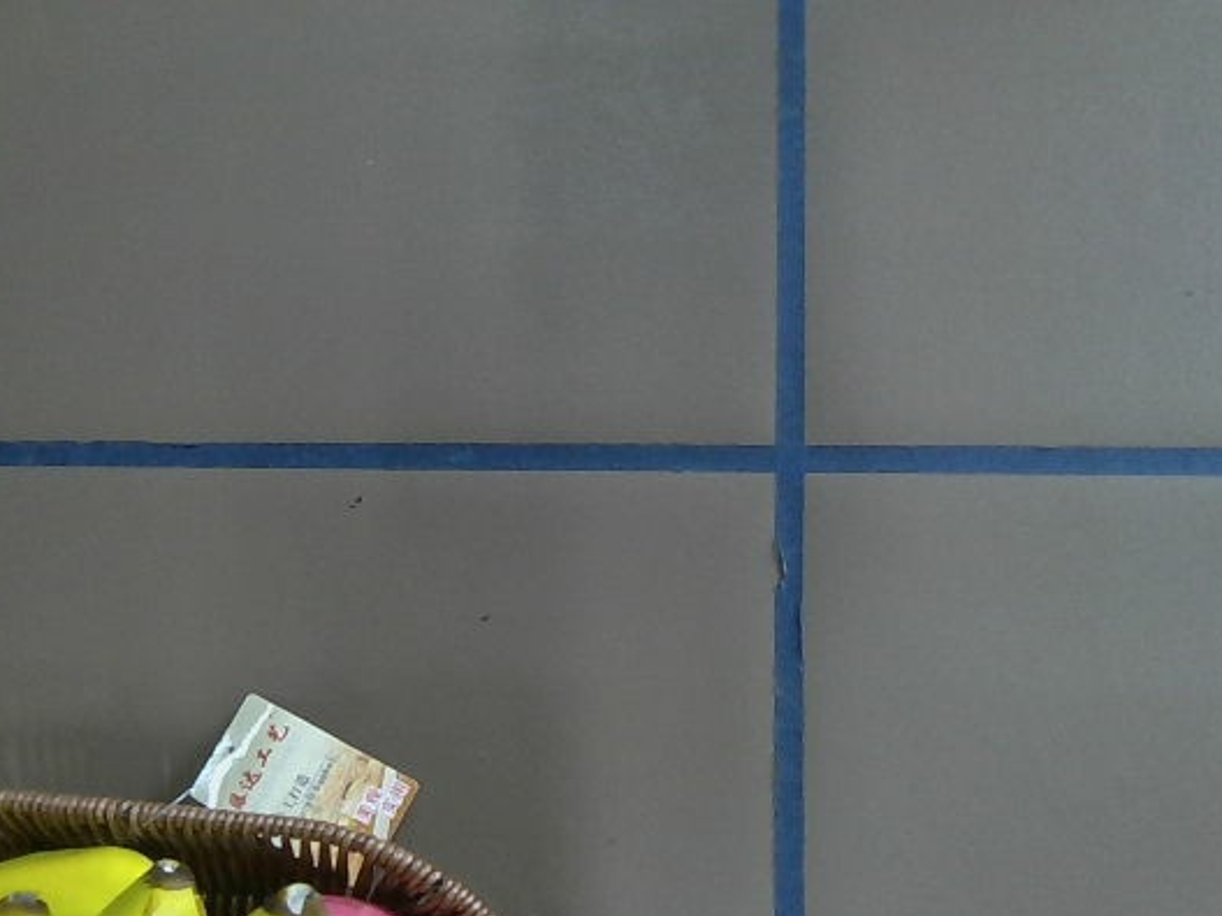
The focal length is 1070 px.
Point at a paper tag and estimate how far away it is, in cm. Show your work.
Position in the image: (279, 766)
Edge pixels: (219, 744), (393, 831)
Apparent span = √((393 − 219)² + (831 − 744)²) = 195 px
Physical span ≈ 7.1 cm
Depth = focal length × physical span ÷ apparent span = 1070 × 7.1 ÷ 195 = 39.0 cm
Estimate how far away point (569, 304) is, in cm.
40.2
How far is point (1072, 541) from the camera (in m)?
0.38
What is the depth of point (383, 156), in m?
0.41
